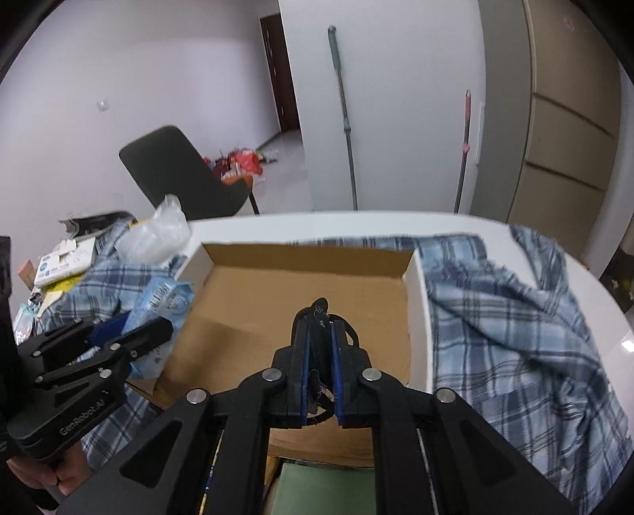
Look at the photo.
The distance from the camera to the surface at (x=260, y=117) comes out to 297.1cm.
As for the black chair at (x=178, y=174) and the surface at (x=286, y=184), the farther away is the surface at (x=286, y=184).
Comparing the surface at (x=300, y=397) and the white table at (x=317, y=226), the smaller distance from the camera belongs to the surface at (x=300, y=397).
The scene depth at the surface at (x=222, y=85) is 207.5cm.
